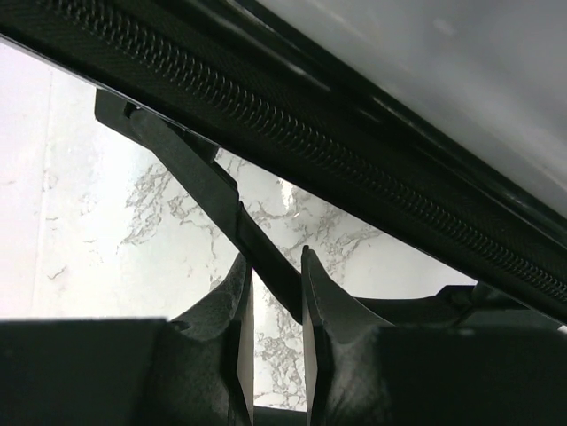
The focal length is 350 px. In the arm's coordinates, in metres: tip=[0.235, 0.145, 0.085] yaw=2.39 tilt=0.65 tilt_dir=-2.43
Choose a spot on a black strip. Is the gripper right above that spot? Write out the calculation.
Black strip: at (199, 173)
Where the gripper would land: (277, 262)
Offset right in the picture ~ -0.028 m
Offset up in the picture ~ 0.041 m
Picture right, in the arm's axes = (cos(yaw), sin(yaw)) = (cos(2.39), sin(2.39)) = (-0.731, 0.683)
Picture up, in the arm's axes = (-sin(yaw), cos(yaw)) = (-0.683, -0.731)
Move = offset right * picture right + offset up * picture up = -0.028 * (-0.731, 0.683) + 0.041 * (-0.683, -0.731) = (-0.008, -0.049) m
Target = tip + move = (0.235, 0.145) + (-0.008, -0.049) = (0.227, 0.096) m
Length of the move = sqrt((-0.008)**2 + (-0.049)**2) = 0.050 m
Lined up (within 0.02 m)? 0.050 >= 0.02, so no
